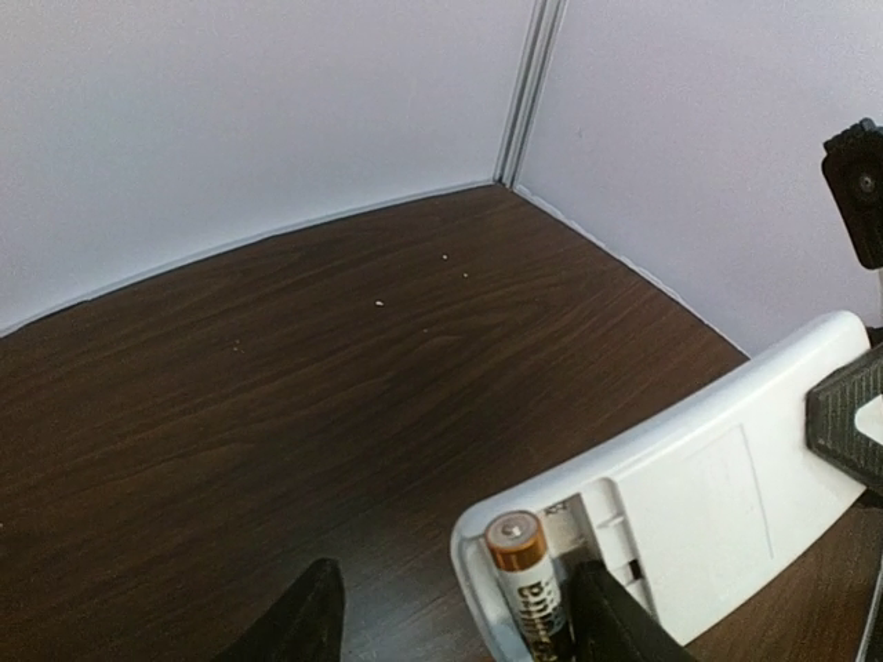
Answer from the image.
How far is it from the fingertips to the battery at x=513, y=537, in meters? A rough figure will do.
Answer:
0.03 m.
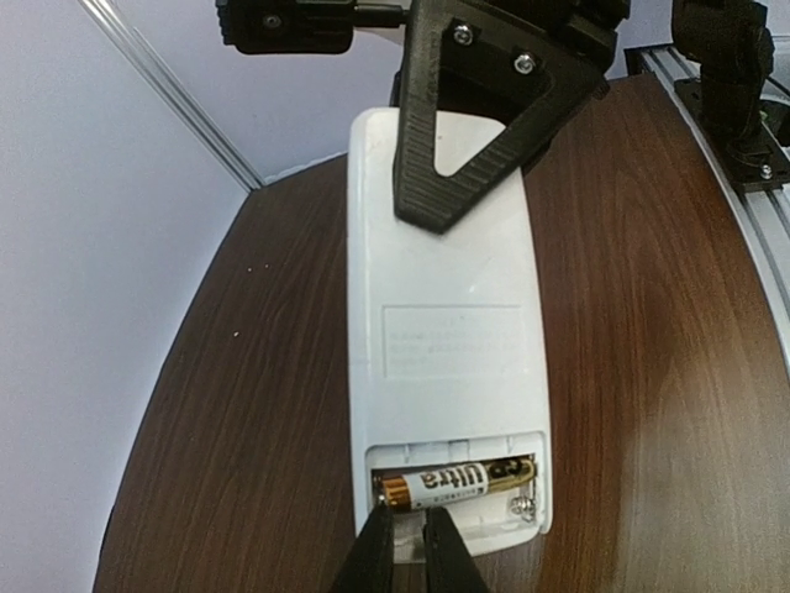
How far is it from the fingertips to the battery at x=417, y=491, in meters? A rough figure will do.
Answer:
0.01 m.
